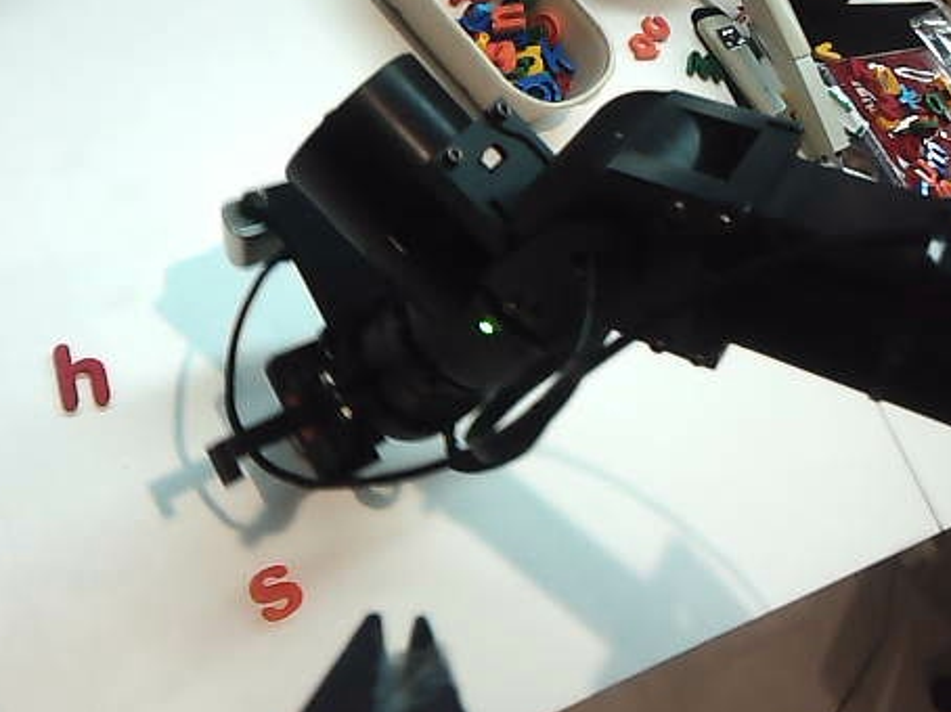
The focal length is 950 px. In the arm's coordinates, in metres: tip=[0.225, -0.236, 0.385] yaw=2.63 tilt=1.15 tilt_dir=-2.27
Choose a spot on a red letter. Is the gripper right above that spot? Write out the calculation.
Red letter: pixel (267, 583)
Where the gripper would land: below the image
Gap right in the image ≈ 0.053 m
Gap up in the image ≈ 0.109 m
Image right, in the arm's axes = (cos(yaw), sin(yaw)) = (cos(2.63), sin(2.63)) = (-0.872, 0.490)
Image up, in the arm's axes = (-sin(yaw), cos(yaw)) = (-0.490, -0.872)
Move = gap right × image right + gap up × image up = 0.053 × (-0.872, 0.490) + 0.109 × (-0.490, -0.872) = (-0.100, -0.069) m
New position = tip + move = (0.225, -0.236) + (-0.100, -0.069) = (0.125, -0.305) m
Length of the move = √((-0.100)² + (-0.069)²) = 0.121 m
Lined up (within 0.02 m)? 0.121 ≥ 0.02, so no
